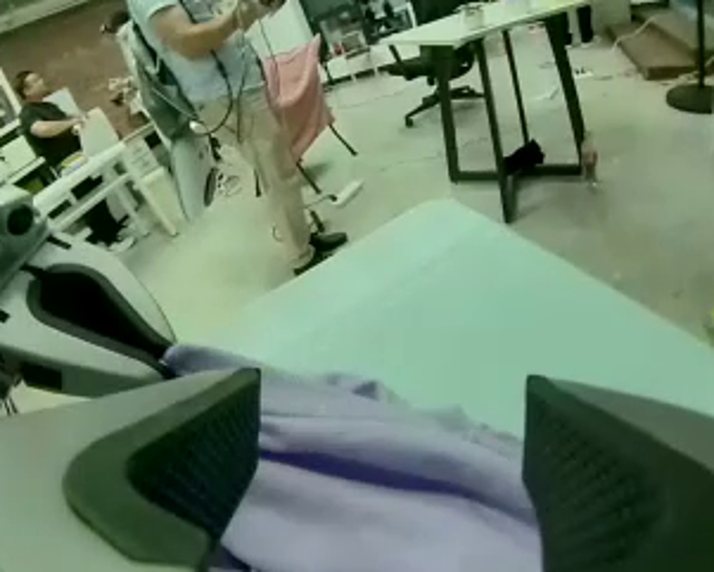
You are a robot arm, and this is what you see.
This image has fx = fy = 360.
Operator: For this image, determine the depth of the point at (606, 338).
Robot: 22.6 centimetres
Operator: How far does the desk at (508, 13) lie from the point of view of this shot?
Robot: 79.9 centimetres
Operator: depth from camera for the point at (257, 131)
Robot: 118.8 centimetres
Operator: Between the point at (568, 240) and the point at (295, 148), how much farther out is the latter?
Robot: 92.9 centimetres
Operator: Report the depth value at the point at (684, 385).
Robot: 17.8 centimetres
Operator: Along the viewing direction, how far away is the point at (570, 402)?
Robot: 7.2 centimetres
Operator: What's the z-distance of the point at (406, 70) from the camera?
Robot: 207.5 centimetres
